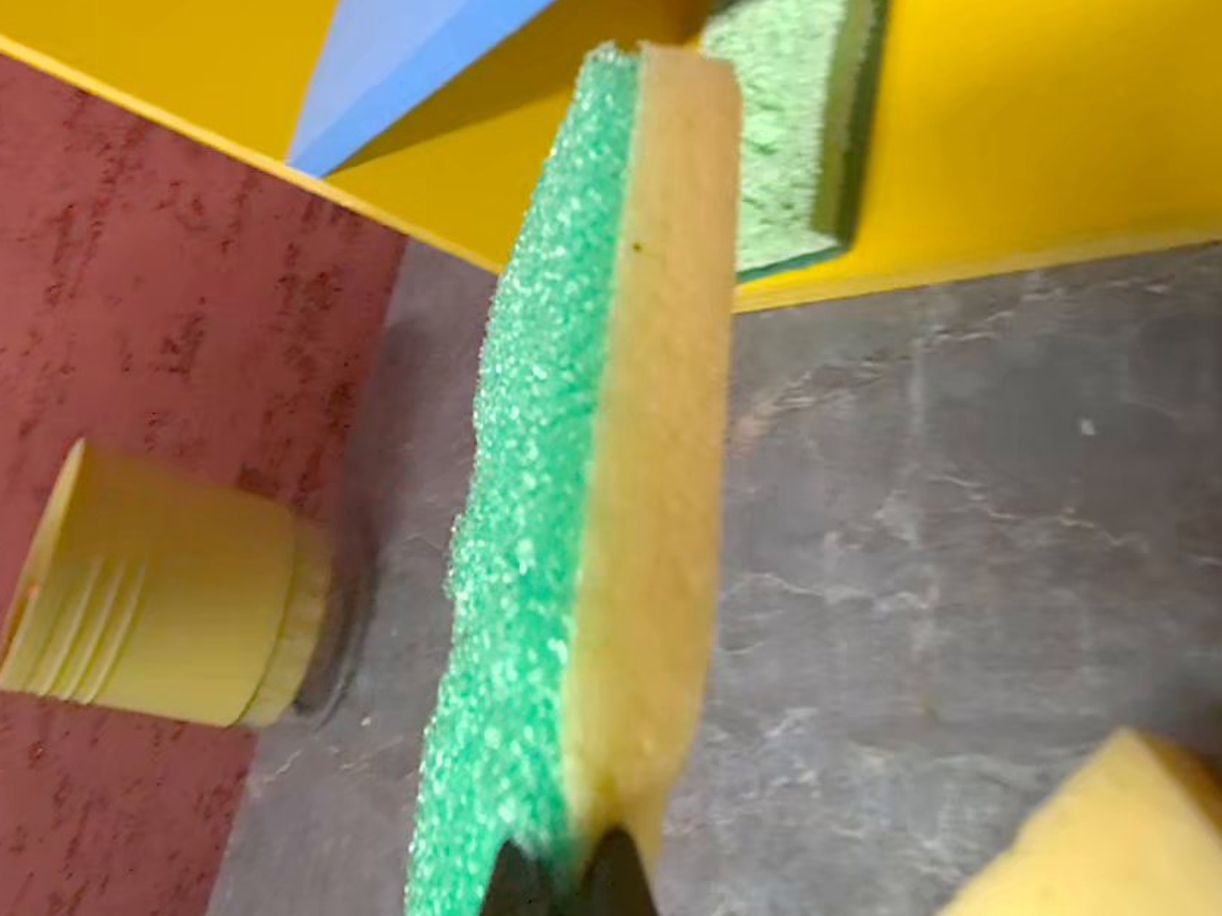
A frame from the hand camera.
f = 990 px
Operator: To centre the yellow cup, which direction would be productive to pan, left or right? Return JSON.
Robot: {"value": "left"}
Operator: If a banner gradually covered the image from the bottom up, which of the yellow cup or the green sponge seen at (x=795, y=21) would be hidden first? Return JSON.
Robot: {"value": "the yellow cup"}
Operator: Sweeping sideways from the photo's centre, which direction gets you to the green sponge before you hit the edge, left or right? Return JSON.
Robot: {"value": "right"}
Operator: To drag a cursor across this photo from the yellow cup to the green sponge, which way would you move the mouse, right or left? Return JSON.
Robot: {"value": "right"}
